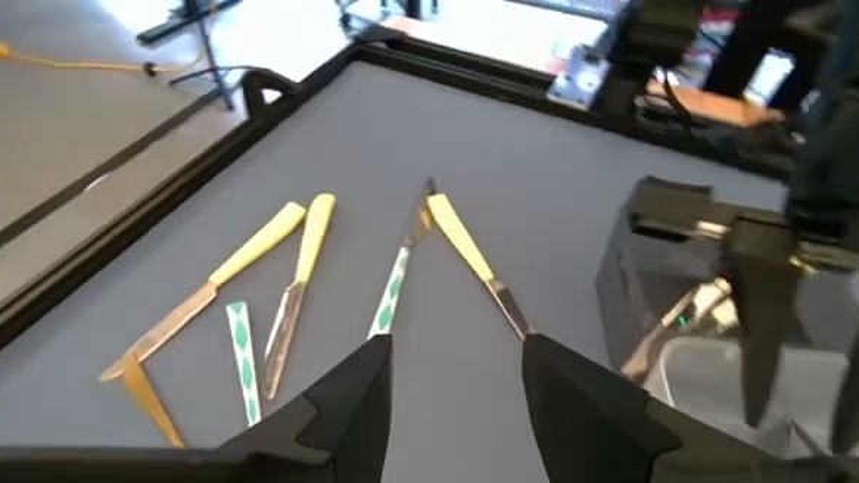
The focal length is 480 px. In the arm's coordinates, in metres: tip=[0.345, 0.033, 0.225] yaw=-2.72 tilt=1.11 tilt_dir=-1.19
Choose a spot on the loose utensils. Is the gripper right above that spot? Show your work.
Loose utensils: at (305, 273)
Where the gripper would land: below the image
Offset right in the image ≈ -0.088 m
Offset up in the image ≈ 0.224 m
Image right, in the arm's axes = (cos(yaw), sin(yaw)) = (cos(-2.72), sin(-2.72)) = (-0.912, -0.409)
Image up, in the arm's axes = (-sin(yaw), cos(yaw)) = (0.409, -0.912)
Move = offset right * image right + offset up * image up = -0.088 * (-0.912, -0.409) + 0.224 * (0.409, -0.912) = (0.172, -0.168) m
Target = tip + move = (0.345, 0.033) + (0.172, -0.168) = (0.517, -0.135) m
Length of the move = sqrt(0.172^2 + (-0.168)^2) = 0.240 m
Lined up (within 0.02 m)? 0.240 >= 0.02, so no
